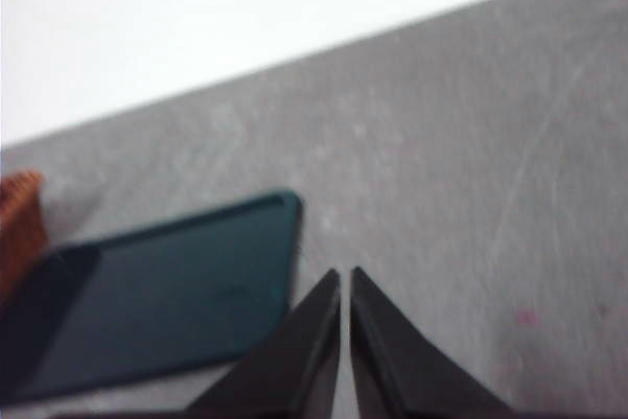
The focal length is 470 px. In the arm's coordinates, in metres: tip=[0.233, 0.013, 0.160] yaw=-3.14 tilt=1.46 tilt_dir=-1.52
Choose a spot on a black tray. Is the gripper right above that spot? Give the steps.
Black tray: at (156, 298)
Where the gripper would land: below the picture
Offset right in the picture ~ -0.192 m
Offset up in the picture ~ 0.172 m
Picture right, in the arm's axes = (cos(yaw), sin(yaw)) = (cos(-3.14), sin(-3.14)) = (-1.000, -0.002)
Picture up, in the arm's axes = (-sin(yaw), cos(yaw)) = (0.002, -1.000)
Move = offset right * picture right + offset up * picture up = -0.192 * (-1.000, -0.002) + 0.172 * (0.002, -1.000) = (0.192, -0.172) m
New position = tip + move = (0.233, 0.013) + (0.192, -0.172) = (0.425, -0.159) m
Length of the move = sqrt(0.192**2 + (-0.172)**2) = 0.258 m
Lined up (within 0.02 m)? 0.258 >= 0.02, so no
